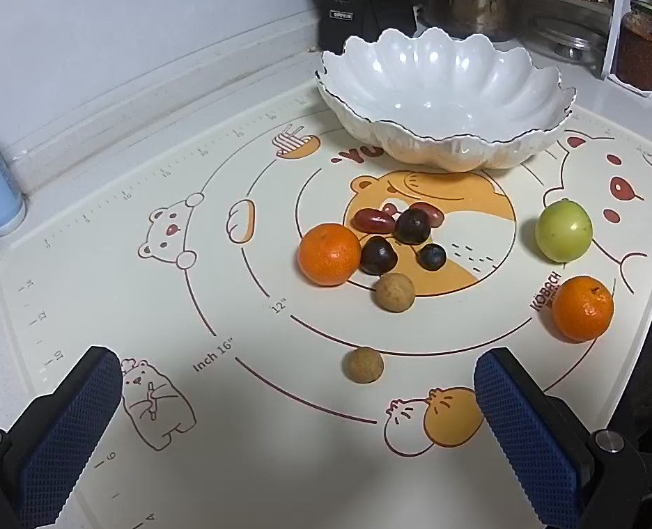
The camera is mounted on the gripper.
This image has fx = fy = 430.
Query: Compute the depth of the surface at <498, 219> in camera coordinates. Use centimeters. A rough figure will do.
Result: ~35 cm
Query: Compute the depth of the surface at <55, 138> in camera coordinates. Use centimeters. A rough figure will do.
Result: ~42 cm
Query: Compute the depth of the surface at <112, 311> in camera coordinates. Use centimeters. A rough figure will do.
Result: ~31 cm
